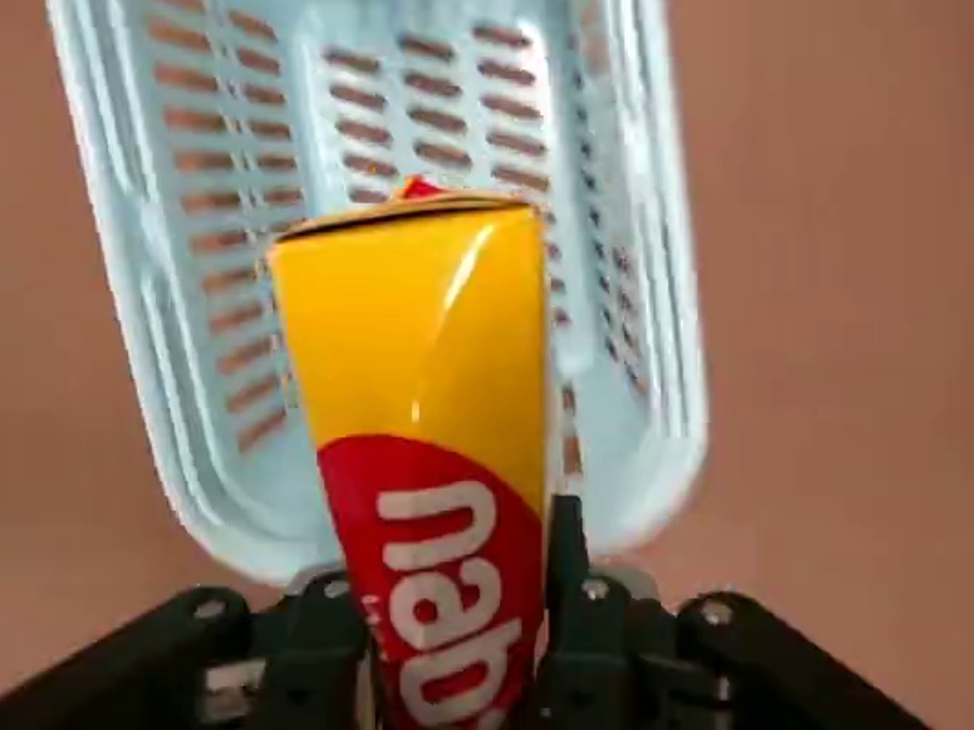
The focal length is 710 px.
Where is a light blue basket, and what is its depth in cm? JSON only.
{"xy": [299, 30], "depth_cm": 44.4}
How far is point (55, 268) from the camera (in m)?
0.474
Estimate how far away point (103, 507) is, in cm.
50.1
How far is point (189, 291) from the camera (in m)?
0.317
